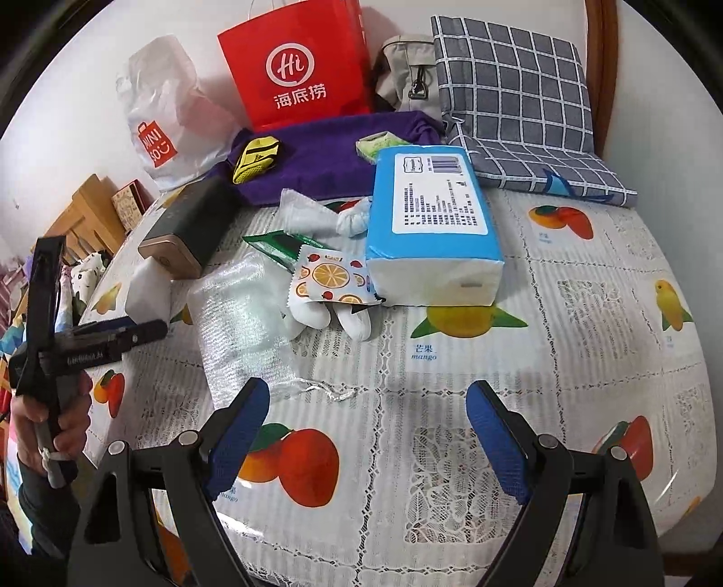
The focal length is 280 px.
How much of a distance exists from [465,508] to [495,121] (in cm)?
44.9

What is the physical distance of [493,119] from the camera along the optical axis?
0.306 metres

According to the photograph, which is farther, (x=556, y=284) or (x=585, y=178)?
(x=585, y=178)

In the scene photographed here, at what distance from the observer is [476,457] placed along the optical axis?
14.2cm

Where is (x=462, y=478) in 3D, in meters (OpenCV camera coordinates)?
(0.057, 0.102, 0.136)

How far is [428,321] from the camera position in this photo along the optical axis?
200mm

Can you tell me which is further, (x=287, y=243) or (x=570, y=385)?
(x=287, y=243)

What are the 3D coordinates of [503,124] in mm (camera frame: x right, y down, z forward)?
(200, -268, 309)

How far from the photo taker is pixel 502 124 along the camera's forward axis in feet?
1.017

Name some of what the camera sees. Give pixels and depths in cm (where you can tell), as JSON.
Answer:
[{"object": "orange-slice printed wrapper", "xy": [327, 275], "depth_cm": 19.4}, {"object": "grey checked cushion", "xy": [515, 99], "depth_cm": 27.9}, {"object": "red paper bag", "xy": [298, 67]}, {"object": "purple towel", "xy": [326, 158], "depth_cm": 36.5}, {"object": "crinkled clear plastic bag", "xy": [244, 311]}]

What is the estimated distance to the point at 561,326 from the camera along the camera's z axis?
17.7 centimetres

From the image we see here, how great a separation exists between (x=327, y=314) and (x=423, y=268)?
74 millimetres

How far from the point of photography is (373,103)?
39.0 centimetres

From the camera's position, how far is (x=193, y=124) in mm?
342

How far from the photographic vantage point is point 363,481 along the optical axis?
14.5 centimetres

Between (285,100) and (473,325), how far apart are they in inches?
18.52

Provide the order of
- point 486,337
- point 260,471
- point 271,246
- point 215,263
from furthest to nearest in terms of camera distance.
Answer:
point 215,263 → point 271,246 → point 486,337 → point 260,471

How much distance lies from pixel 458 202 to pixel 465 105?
0.250 meters
